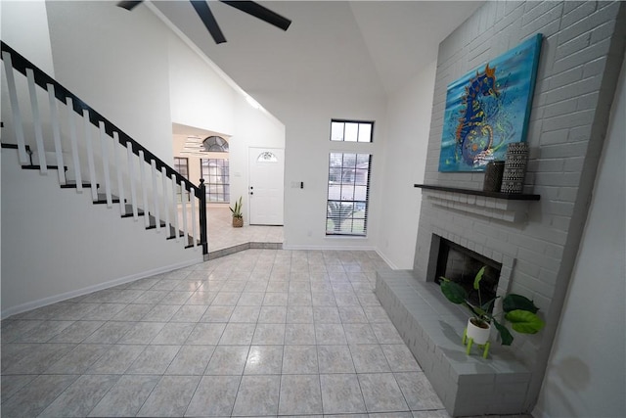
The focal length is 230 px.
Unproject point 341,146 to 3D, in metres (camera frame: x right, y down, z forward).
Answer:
(0.52, -1.12, 4.12)

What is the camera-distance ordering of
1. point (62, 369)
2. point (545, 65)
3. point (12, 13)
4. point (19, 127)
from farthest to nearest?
1. point (12, 13)
2. point (19, 127)
3. point (62, 369)
4. point (545, 65)

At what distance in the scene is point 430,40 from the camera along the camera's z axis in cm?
246

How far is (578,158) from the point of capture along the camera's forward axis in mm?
1212

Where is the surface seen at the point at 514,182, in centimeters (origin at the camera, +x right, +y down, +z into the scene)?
(126, -16, 143)

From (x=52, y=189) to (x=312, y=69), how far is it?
342 centimetres

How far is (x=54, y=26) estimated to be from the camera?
2.77 metres

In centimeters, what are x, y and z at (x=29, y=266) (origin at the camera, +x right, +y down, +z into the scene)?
(-274, 56, 222)

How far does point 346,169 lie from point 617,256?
3.41m

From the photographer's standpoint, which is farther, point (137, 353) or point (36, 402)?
point (137, 353)

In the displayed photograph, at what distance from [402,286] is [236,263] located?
2.46m

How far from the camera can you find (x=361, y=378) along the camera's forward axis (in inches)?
65.6

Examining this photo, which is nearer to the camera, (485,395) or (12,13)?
(485,395)

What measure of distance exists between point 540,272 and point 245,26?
3.67m

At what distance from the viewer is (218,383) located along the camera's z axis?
159 centimetres

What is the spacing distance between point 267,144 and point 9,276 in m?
4.34

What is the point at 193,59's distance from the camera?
170 inches

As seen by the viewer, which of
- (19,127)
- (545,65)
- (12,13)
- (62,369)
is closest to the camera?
(545,65)

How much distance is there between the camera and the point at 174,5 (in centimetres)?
263

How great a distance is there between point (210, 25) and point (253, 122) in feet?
12.0

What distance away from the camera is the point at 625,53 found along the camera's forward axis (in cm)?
111

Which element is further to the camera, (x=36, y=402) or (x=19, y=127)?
(x=19, y=127)

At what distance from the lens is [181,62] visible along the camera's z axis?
413 cm
